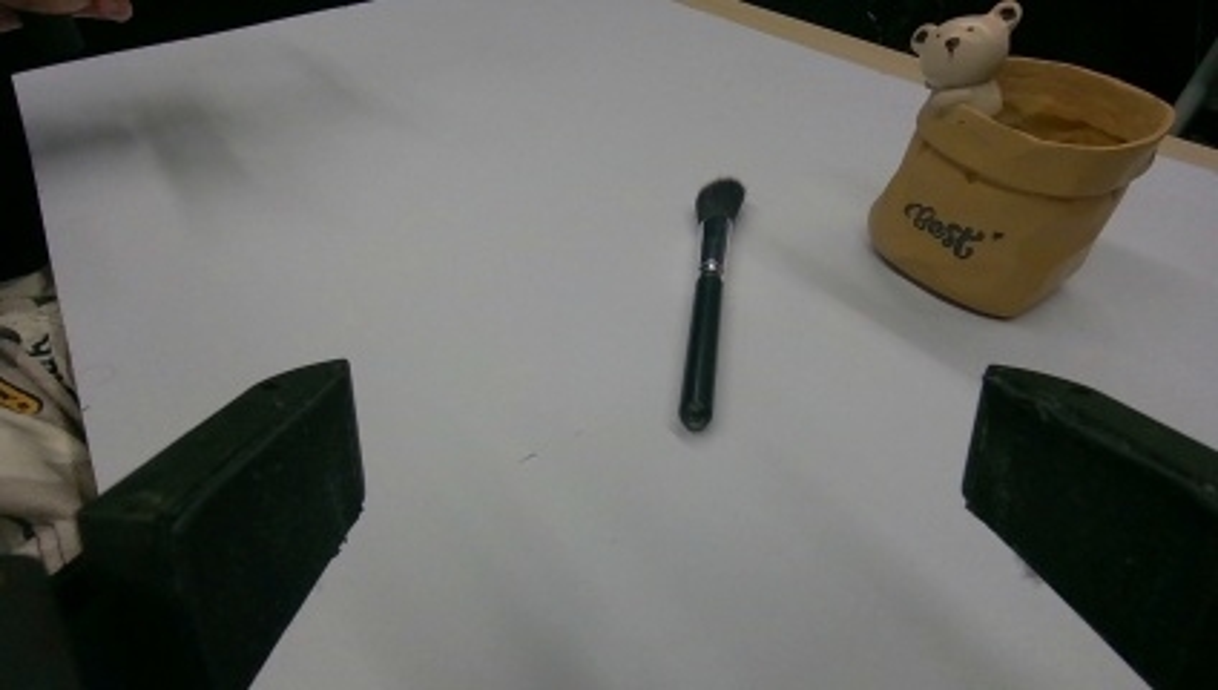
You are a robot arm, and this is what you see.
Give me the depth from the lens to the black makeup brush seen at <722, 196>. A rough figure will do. The distance from the camera to the black makeup brush seen at <722, 196> is 30 cm.
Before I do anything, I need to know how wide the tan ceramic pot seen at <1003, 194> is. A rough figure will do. The span of the tan ceramic pot seen at <1003, 194> from edge to edge is 7 cm.
